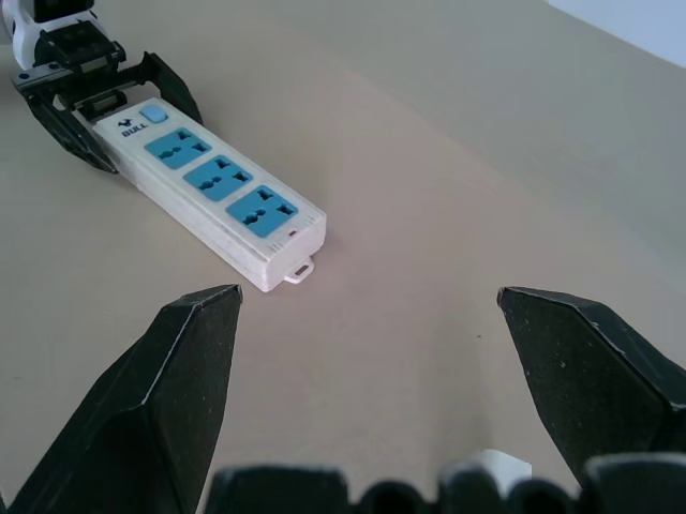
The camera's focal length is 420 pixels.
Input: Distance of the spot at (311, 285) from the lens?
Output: 0.277 m
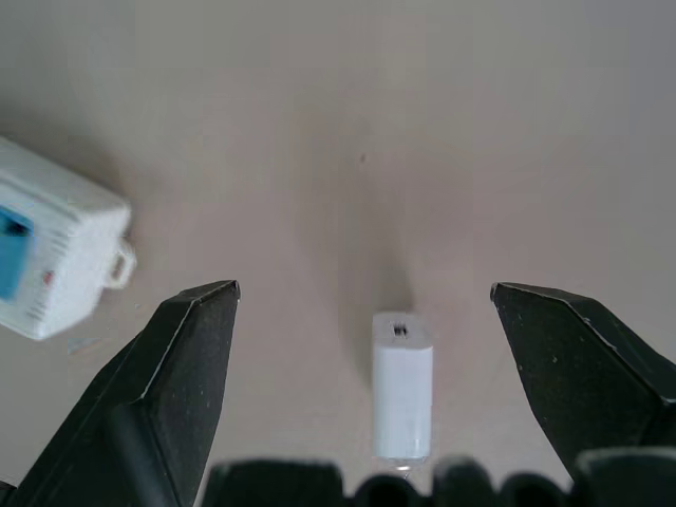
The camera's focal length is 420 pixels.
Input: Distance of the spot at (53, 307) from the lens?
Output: 0.170 m
